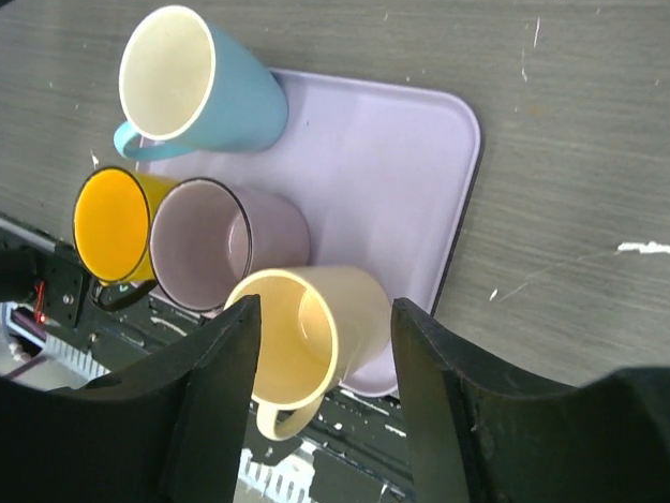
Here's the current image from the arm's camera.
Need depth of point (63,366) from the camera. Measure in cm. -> 47.9 centimetres
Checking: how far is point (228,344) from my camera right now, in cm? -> 10.2 centimetres
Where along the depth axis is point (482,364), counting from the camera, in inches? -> 3.3 inches
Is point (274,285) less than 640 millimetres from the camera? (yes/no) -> yes
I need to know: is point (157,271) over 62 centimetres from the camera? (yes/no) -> no
